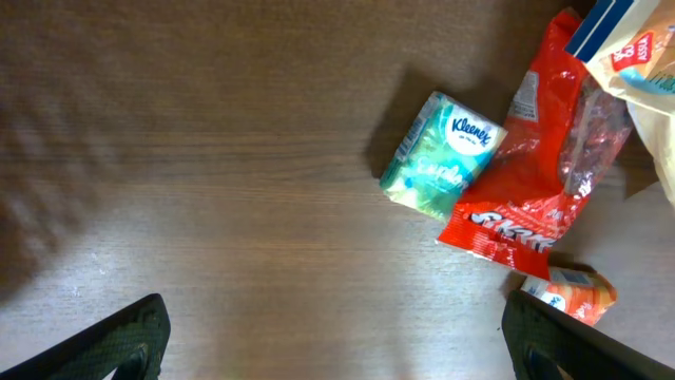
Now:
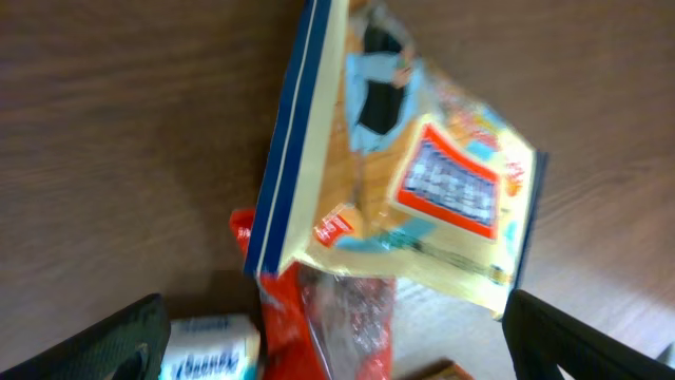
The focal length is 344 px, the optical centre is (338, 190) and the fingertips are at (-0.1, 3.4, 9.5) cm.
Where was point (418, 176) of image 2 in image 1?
out of view
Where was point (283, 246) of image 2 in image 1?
[602, 44]
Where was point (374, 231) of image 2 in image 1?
[661, 73]
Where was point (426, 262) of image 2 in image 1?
out of view
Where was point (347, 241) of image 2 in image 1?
[630, 73]
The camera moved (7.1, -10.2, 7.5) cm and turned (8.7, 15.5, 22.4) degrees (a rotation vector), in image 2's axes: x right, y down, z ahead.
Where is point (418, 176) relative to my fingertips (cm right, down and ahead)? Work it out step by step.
Same point in image 1: out of view, so can't triangulate
Depth by eye ≈ 17.0 cm
Right of the camera = (x - centre x) * depth / focal length = (418 - 338) * 17.0 / 344 = 4.0 cm
Down from the camera = (y - centre y) * depth / focal length = (176 - 190) * 17.0 / 344 = -0.7 cm
From the fingertips = (right, down, depth) - fingertips = (4.0, -0.7, 17.0) - (-0.1, 3.4, 9.5) = (4.1, -4.1, 7.5) cm
Between the fingers? no
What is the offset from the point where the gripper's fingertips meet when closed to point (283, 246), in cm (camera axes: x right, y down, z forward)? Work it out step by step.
Same point in image 1: (602, 44)
Lens distortion: small
Corrected for the turn = (602, 44) rotated by (-8.7, -15.5, -22.4) degrees = (419, 59)
Shift in y = 59 - 246 = -187 px
Pixels from centre = 59 - 190 = -131 px
Depth = (focal length * move down - pixels from centre * move ahead) / shift = (344 * (-10.2) - (-131) * 7.5) / (-187) = (-3508.8 - (-982.5)) / (-187) = -2526.3 / (-187) = 13.5 cm
Right of the camera = (x - centre x) * depth / focal length = (283 - 338) * 13.5 / 344 = -2.2 cm
Down from the camera = (y - centre y) * depth / focal length = (246 - 190) * 13.5 / 344 = 2.2 cm
From the fingertips = (right, down, depth) - fingertips = (-2.2, 2.2, 13.5) - (-0.1, 3.4, 9.5) = (-2.1, -1.2, 4.0) cm
Between the fingers? no
